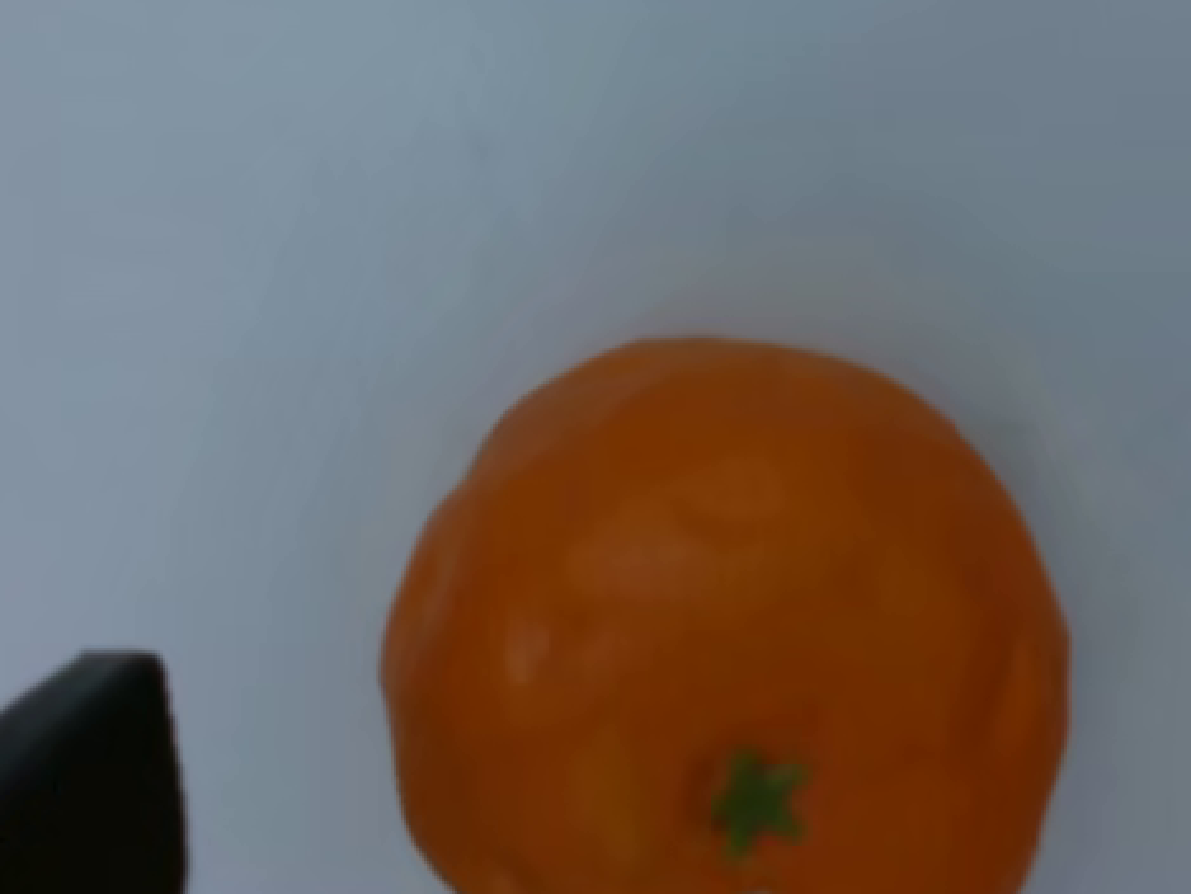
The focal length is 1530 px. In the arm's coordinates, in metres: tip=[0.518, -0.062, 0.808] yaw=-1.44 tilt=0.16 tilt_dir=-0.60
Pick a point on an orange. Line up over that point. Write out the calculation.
Orange: at (725, 620)
Where the gripper would land: (739, 628)
Offset right in the picture ≈ -0.001 m
Offset up in the picture ≈ 0.000 m
Picture right, in the arm's axes = (cos(yaw), sin(yaw)) = (cos(-1.44), sin(-1.44)) = (0.130, -0.991)
Picture up, in the arm's axes = (-sin(yaw), cos(yaw)) = (0.991, 0.130)
Move = offset right × picture right + offset up × picture up = -0.001 × (0.130, -0.991) + 0.000 × (0.991, 0.130) = (0.000, 0.001) m
Target = tip + move = (0.518, -0.062) + (0.000, 0.001) = (0.518, -0.061) m
Length of the move = √(0.000² + 0.001²) = 0.001 m
Lined up before moving (within 0.02 m)? 0.001 < 0.02, so yes
